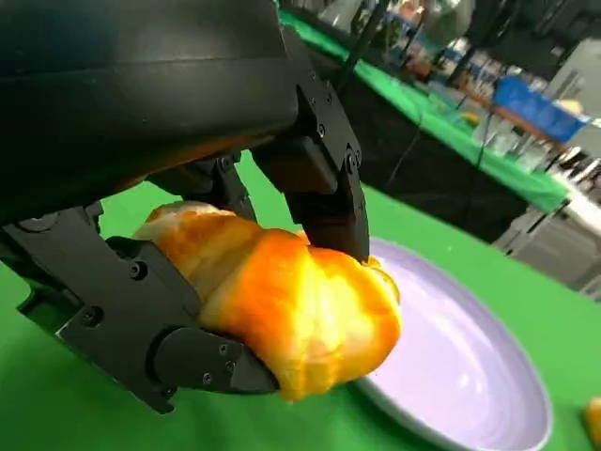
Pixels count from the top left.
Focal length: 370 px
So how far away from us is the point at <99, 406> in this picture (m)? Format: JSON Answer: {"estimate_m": 0.152}
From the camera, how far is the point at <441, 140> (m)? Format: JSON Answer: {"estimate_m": 0.922}
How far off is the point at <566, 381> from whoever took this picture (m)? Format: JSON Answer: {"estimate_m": 0.349}
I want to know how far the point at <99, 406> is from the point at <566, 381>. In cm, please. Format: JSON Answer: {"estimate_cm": 39.6}
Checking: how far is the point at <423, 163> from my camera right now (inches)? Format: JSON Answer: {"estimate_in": 37.6}
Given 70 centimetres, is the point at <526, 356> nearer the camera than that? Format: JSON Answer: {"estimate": true}
